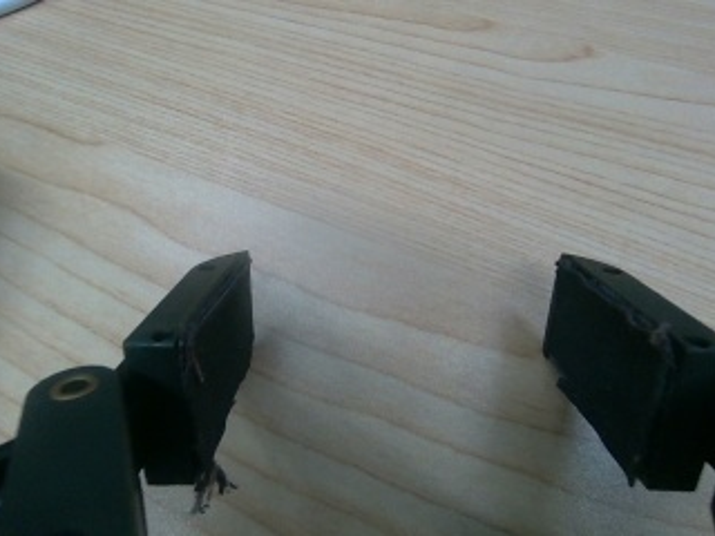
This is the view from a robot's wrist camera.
[request] What's the distance to point (320, 240) from the camera position, in inches? No need to be exact.
[reply] 5 inches
[request] Is point (23, 237) or point (387, 108) the nearer one?
[reply] point (23, 237)
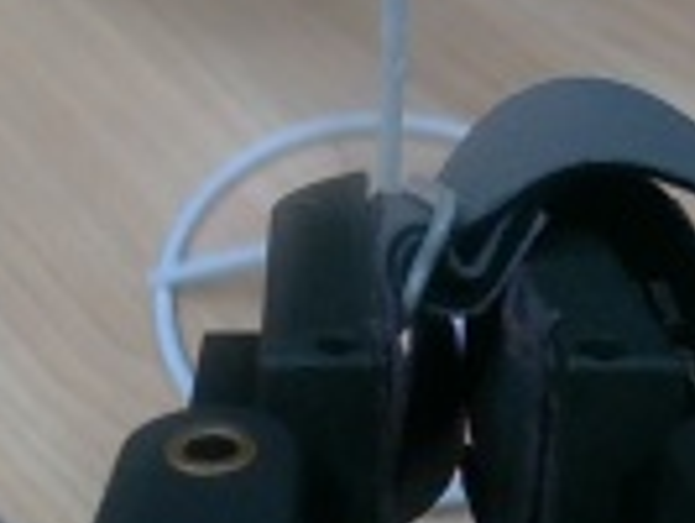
[request] What's the distance to point (692, 65) from the camera position, in inches? No need to be exact.
[reply] 15 inches
[request] Is point (634, 164) or point (39, 169) the nearer one?
[reply] point (634, 164)
